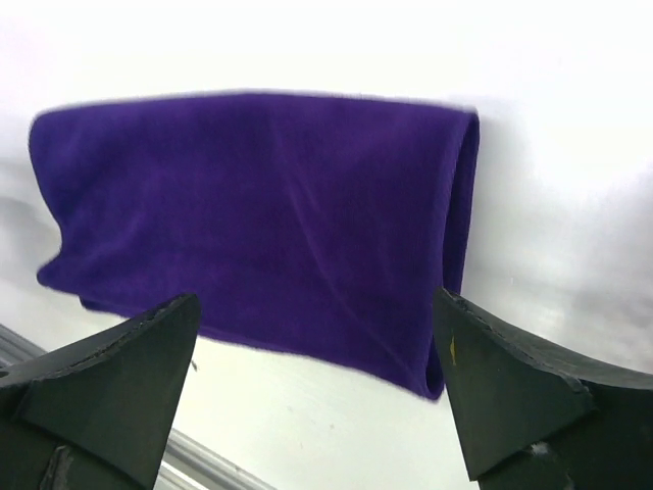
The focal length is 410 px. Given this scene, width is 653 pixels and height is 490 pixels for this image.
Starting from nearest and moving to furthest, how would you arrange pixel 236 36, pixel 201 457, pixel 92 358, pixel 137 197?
pixel 92 358 < pixel 236 36 < pixel 137 197 < pixel 201 457

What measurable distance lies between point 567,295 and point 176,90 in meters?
0.254

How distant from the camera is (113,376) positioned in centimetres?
9.0

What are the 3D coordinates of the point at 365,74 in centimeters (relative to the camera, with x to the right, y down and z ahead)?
(1.9, -8.9, 20.6)

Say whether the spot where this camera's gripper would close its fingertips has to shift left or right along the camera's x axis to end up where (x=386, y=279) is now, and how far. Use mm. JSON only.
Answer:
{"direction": "right", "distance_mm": 33}

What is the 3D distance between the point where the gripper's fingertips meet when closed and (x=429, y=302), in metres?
0.064

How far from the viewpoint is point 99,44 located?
0.896ft

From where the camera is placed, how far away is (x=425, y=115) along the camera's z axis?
0.581ft

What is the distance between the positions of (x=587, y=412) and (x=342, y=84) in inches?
7.52

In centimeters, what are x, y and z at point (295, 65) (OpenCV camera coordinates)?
(-1.8, -10.0, 22.0)

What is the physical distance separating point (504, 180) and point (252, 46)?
156 mm

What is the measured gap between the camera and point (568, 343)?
19.6 centimetres

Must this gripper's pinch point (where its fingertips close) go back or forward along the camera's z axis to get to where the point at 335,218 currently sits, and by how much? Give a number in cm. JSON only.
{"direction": "forward", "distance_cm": 5.5}

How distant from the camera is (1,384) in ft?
0.218

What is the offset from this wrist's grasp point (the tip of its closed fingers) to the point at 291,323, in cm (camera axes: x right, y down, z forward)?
(-1.7, 2.5, 8.8)

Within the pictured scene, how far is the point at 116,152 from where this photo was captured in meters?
0.261

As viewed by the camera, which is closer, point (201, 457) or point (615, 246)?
point (615, 246)

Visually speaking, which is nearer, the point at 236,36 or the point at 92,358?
the point at 92,358

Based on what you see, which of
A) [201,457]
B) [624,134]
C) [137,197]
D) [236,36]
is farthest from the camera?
[201,457]

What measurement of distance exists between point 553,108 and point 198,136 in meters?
0.184

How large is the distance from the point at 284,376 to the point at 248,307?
59 millimetres

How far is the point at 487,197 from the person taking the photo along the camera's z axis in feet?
0.645

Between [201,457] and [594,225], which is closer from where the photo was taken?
[594,225]

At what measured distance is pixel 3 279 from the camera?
1.276ft

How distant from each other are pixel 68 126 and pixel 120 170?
5.2 cm

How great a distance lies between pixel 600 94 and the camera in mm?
169

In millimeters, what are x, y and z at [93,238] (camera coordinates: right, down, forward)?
(-172, -7, 293)
